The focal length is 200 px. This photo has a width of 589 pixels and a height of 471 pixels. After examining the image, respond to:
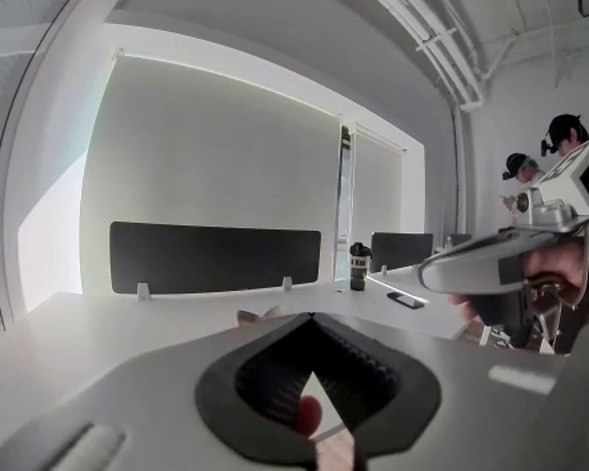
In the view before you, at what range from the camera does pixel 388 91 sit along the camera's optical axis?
1277 millimetres

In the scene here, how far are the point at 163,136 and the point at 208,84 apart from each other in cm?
34.7

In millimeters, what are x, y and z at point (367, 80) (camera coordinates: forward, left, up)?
(1147, -506, 1115)

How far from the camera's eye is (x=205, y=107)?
80.8cm

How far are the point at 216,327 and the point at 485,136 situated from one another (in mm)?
3646

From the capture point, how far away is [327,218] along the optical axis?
1.182m

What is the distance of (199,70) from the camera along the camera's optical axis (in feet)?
2.508

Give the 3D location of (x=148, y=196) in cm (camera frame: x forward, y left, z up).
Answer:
(72.8, 60.0, 14.7)

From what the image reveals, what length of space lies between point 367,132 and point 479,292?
1562 millimetres

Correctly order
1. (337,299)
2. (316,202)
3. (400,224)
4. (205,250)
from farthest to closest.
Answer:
(400,224) > (316,202) > (337,299) > (205,250)

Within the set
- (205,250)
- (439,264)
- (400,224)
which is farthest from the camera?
(400,224)

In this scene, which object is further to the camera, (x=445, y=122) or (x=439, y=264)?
(x=445, y=122)

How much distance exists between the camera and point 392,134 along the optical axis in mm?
1385

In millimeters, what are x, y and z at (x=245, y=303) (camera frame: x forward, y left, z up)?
(681, 169, -236)

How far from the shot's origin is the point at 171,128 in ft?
2.445

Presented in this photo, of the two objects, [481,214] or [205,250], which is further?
[481,214]

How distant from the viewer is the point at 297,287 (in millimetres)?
873

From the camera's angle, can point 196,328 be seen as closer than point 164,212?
Yes

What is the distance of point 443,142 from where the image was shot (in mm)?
1818

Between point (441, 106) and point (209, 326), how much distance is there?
10.416 ft

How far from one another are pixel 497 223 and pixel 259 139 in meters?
2.978

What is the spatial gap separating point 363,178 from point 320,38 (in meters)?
1.010

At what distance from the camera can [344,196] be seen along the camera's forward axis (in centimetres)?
129.9
